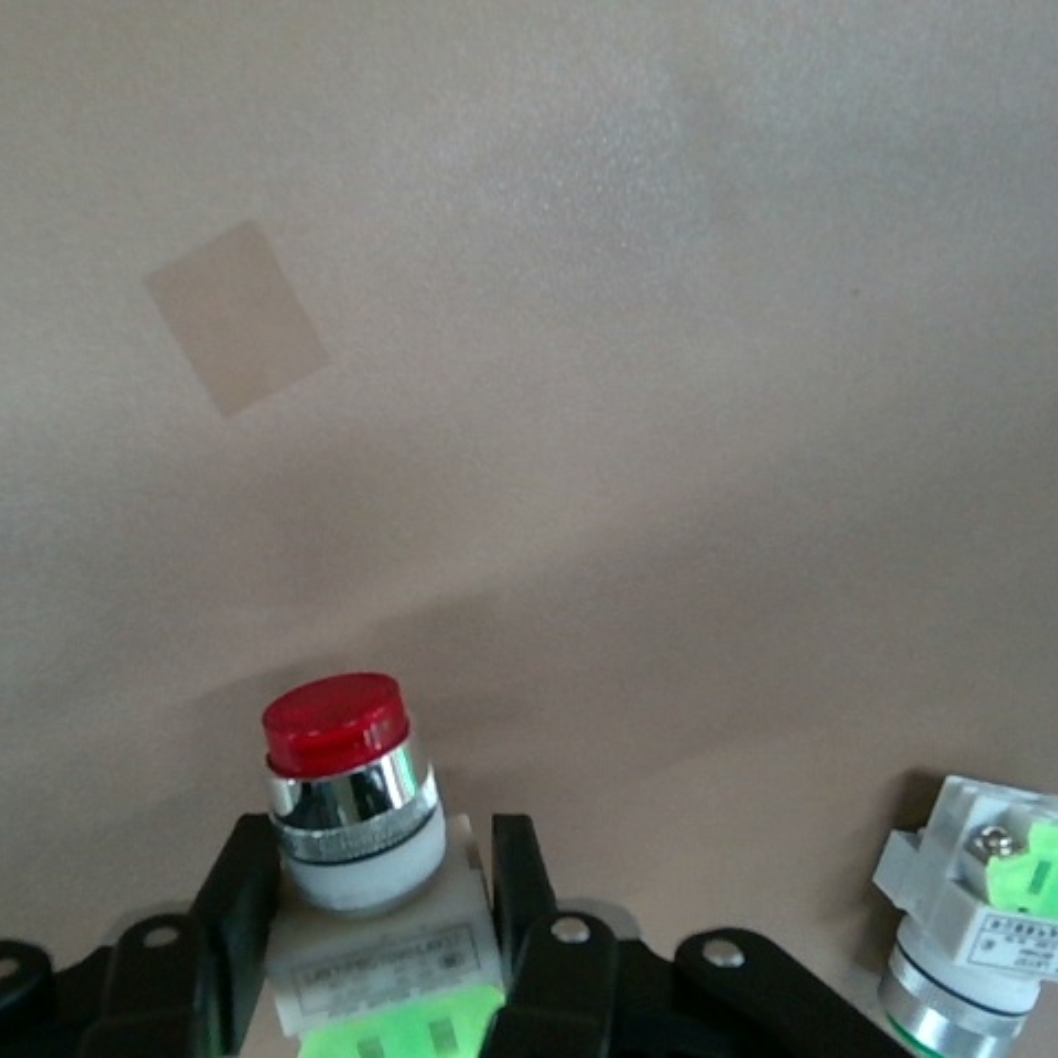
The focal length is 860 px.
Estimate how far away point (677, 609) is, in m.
0.182
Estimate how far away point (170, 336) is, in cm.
15.8
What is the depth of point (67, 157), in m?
0.150
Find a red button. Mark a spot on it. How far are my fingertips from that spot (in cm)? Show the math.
Where the fingertips would meet: pixel (387, 861), depth ≈ 16.4 cm
Red button: pixel (338, 721), depth ≈ 13.5 cm
Ahead = object depth - fingertip depth = 13.5 - 16.4 = -2.9 cm
Right of the fingertips ≈ -0.6 cm
Down from the fingertips ≈ -3.3 cm
Total distance = √(ahead² + right² + down²) = √((-2.9)² + (-0.6)² + (-3.3)²) = 4.4 cm
